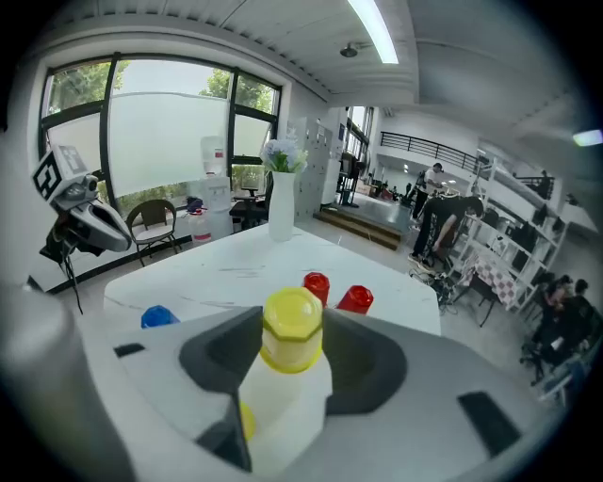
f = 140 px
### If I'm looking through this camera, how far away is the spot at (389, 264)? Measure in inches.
72.7

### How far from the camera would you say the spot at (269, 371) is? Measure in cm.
17.0

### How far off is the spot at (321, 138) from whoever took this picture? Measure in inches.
88.3

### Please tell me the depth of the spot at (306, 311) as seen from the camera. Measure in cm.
9.9

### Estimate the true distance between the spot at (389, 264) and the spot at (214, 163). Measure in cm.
268.2

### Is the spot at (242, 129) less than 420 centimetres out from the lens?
Yes.

